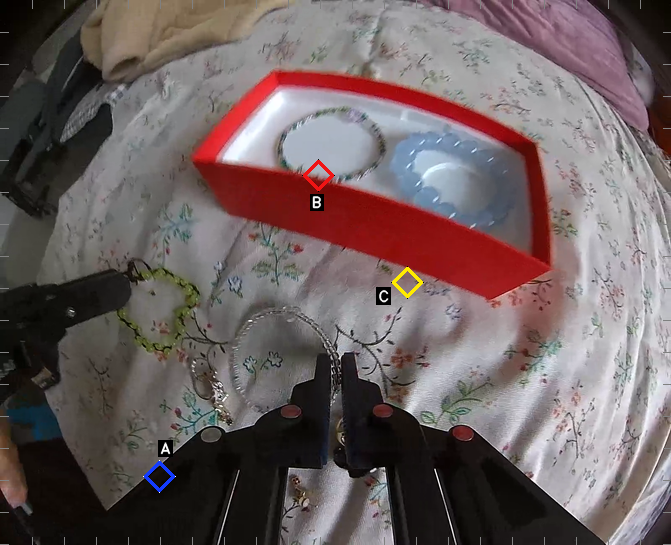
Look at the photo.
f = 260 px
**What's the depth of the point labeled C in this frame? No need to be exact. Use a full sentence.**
In this image, the depth of the point labeled C is roughly 0.14 metres.

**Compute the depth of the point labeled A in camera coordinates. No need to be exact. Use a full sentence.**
The distance from the camera to the point labeled A is 0.04 metres.

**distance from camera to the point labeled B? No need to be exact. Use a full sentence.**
The image puts the point labeled B at a depth of 0.12 metres.

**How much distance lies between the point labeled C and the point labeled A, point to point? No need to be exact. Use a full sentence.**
Measured in 3D, the distance from the point labeled C to the point labeled A is 0.14 metres.

